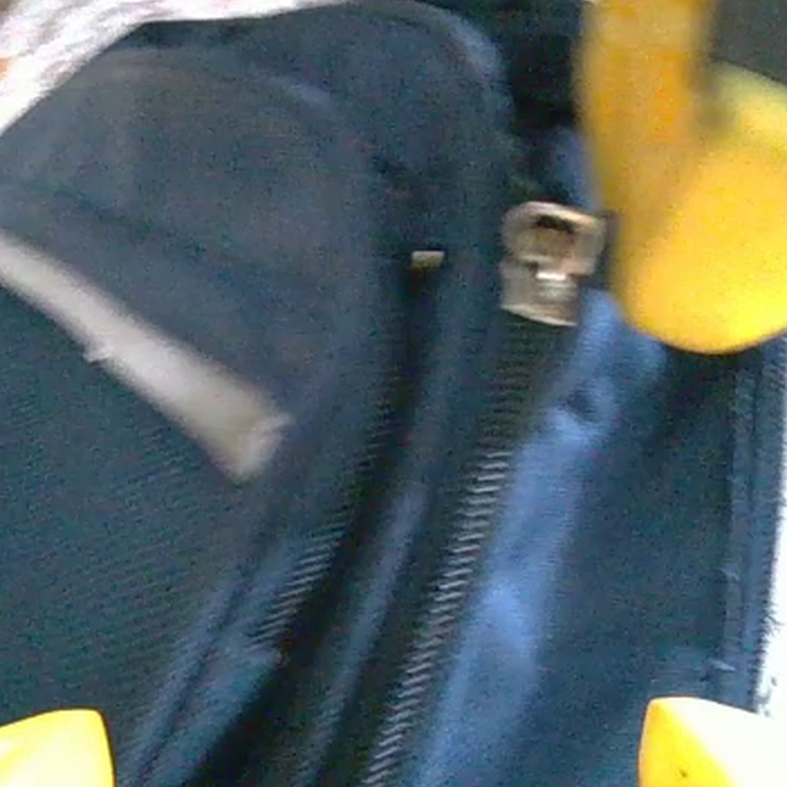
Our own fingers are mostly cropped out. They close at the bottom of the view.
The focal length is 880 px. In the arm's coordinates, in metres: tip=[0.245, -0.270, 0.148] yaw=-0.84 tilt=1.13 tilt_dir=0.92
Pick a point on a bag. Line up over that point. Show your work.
Bag: at (427, 559)
Spot straight below the gripper: (416, 781)
Gap right in the picture ≈ 0.006 m
Gap up in the picture ≈ 0.024 m
Picture right, in the arm's axes = (cos(yaw), sin(yaw)) = (cos(-0.84), sin(-0.84)) = (0.667, -0.745)
Picture up, in the arm's axes = (-sin(yaw), cos(yaw)) = (0.745, 0.667)
Move = gap right * picture right + gap up * picture up = 0.006 * (0.667, -0.745) + 0.024 * (0.745, 0.667) = (0.022, 0.012) m
Goal = tip + move = (0.245, -0.270) + (0.022, 0.012) = (0.267, -0.258) m
Length of the move = sqrt(0.022^2 + 0.012^2) = 0.025 m
Lined up before moving (within 0.02 m)? 0.025 >= 0.02, so no
